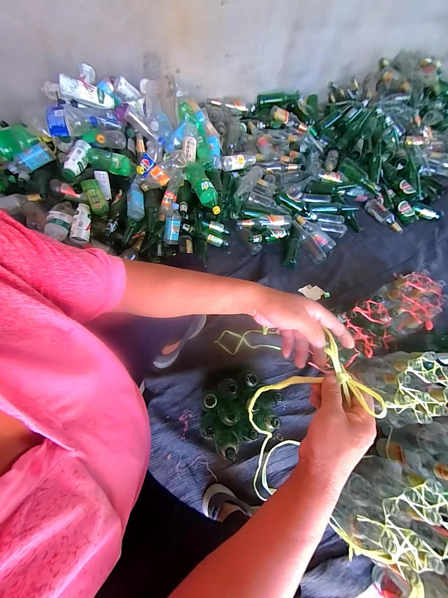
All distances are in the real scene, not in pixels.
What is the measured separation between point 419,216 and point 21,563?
1.807 metres

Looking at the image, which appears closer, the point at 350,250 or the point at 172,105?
the point at 172,105

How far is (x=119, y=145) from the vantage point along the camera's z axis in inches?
36.42

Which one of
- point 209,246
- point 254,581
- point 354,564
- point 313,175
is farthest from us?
point 313,175

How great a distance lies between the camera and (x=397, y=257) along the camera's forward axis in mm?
1183

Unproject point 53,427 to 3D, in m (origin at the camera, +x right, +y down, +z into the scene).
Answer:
(-0.173, 0.131, 0.225)

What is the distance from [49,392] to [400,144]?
6.845 ft

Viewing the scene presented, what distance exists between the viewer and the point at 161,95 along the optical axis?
3.186ft

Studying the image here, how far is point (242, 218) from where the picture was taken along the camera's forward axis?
1115 millimetres

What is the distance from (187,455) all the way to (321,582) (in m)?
0.508

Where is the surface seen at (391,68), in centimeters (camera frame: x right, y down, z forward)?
(112.6, -154.9, 148.5)

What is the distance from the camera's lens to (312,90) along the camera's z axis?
1444 mm

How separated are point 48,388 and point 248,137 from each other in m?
1.536

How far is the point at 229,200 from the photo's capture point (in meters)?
1.176

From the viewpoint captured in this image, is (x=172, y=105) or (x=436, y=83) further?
(x=436, y=83)

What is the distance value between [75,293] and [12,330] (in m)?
0.101

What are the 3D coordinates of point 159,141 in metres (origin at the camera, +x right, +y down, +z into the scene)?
(-0.274, -0.667, 0.936)

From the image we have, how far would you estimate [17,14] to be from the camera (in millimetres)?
766

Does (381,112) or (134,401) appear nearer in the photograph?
(134,401)

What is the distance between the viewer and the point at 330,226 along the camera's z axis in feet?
3.898

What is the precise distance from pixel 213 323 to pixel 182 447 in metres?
0.465

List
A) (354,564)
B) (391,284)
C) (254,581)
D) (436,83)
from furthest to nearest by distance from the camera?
(436,83) → (391,284) → (354,564) → (254,581)

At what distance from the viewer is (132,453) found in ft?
1.053
